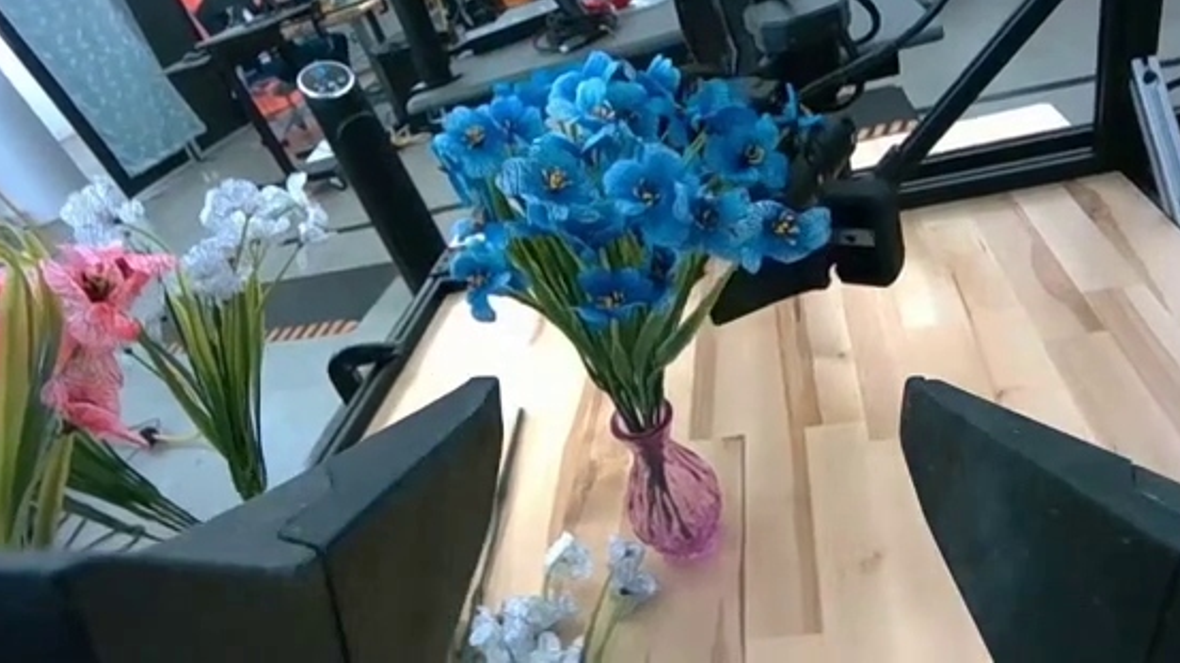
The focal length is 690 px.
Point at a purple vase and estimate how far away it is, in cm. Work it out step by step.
Position in the image: (671, 482)
Edges: (629, 491), (715, 475)
Apparent size = √((715 - 629)² + (491 - 475)²) = 87 px
Actual size ≈ 5.5 cm
Depth = focal length × actual size / apparent size = 690 × 5.5 / 87 = 43.6 cm
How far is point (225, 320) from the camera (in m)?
0.370
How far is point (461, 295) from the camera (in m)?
0.822
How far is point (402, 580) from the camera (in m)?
0.072
